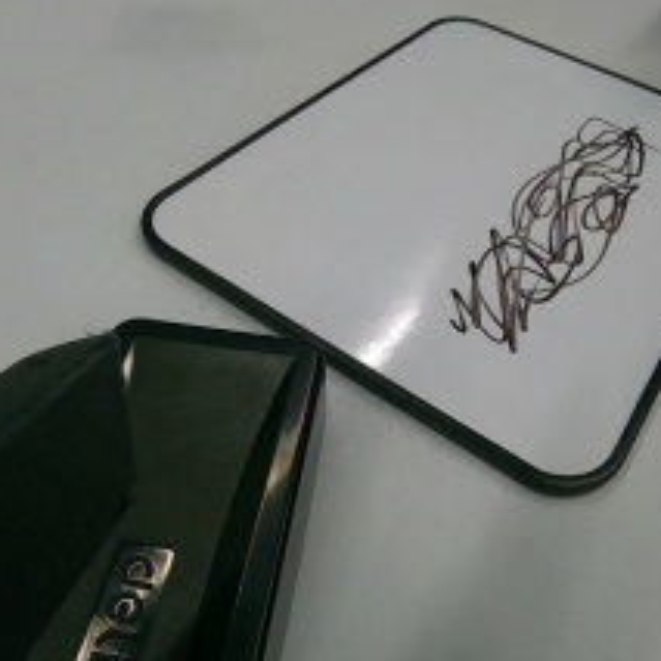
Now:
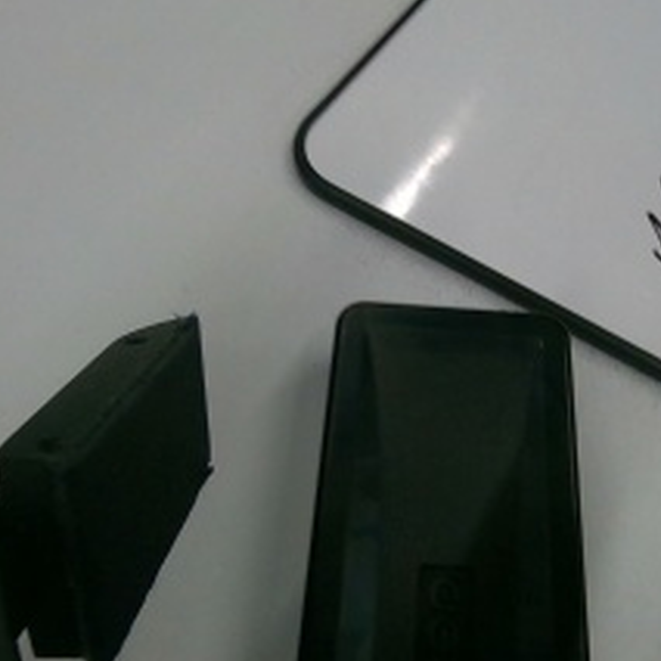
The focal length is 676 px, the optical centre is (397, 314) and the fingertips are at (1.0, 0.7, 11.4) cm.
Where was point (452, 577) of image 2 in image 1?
[148, 555]
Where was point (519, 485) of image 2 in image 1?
[242, 472]
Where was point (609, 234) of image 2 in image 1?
[412, 303]
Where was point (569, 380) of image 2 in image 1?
[311, 394]
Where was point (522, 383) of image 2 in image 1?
[266, 389]
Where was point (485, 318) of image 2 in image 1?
[245, 338]
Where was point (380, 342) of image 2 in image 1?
[141, 349]
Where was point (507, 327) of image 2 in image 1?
[263, 347]
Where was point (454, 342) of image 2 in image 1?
[210, 354]
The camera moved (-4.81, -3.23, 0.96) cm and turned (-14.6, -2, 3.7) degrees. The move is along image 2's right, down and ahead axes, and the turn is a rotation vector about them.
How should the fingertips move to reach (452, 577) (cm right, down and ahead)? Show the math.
Same point in image 1: (148, 555)
Lens distortion: small
With the camera's turn undone = (148, 555) rotated by (14.6, 2, -3.7) degrees = (197, 385)
Disparity in x = 197 − 452 = -255 px
Pixels from centre = 197 − 397 = -200 px
Depth = (focal length × move right − pixels from centre × move ahead) ÷ disparity = (676 × (-4.81) − (-200) × 0.96) ÷ (-255) = (-3251.56 − (-192)) ÷ (-255) = -3059.56 ÷ (-255) = 12.0 cm
Right of the camera = (x − centre x) × depth ÷ focal length = (452 − 397) × 12.0 ÷ 676 = 1.0 cm
Down from the camera = (y − centre y) × depth ÷ focal length = (577 − 314) × 12.0 ÷ 676 = 4.7 cm
Offset = (right, down, depth) − fingertips = (1.0, 4.7, 12.0) − (1.0, 0.7, 11.4) = (0.0, 4.0, 0.6) cm
Is that point where the fingertips would close? no
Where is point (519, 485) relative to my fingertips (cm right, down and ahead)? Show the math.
Same point in image 1: (242, 472)
Lens distortion: small
With the camera's turn undone = (242, 472) rotated by (14.6, 2, -3.7) degrees = (275, 305)
Disparity in x = 275 − 519 = -244 px
Pixels from centre = 275 − 397 = -122 px
Depth = (focal length × move right − pixels from centre × move ahead) ÷ disparity = (676 × (-4.81) − (-122) × 0.96) ÷ (-244) = (-3251.56 − (-117.12)) ÷ (-244) = -3134.44 ÷ (-244) = 12.8 cm
Right of the camera = (x − centre x) × depth ÷ focal length = (519 − 397) × 12.8 ÷ 676 = 2.3 cm
Down from the camera = (y − centre y) × depth ÷ focal length = (485 − 314) × 12.8 ÷ 676 = 3.2 cm
Offset = (right, down, depth) − fingertips = (2.3, 3.2, 12.8) − (1.0, 0.7, 11.4) = (1.3, 2.5, 1.4) cm
Is that point where the fingertips would close? no
